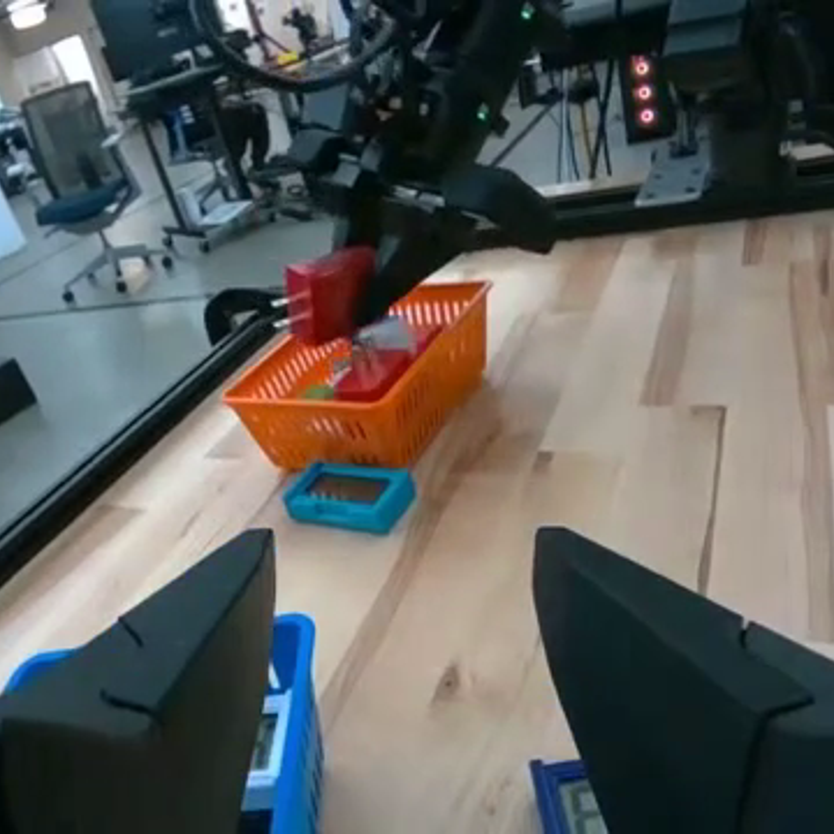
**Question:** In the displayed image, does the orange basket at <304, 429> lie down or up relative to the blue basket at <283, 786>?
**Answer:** Up.

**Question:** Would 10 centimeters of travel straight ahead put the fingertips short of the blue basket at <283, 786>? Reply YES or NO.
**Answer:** NO.

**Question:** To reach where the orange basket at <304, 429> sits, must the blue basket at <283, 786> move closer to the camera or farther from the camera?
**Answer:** Farther.

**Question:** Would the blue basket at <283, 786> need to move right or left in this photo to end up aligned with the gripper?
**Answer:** Right.

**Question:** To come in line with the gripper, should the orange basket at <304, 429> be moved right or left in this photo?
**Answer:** Right.

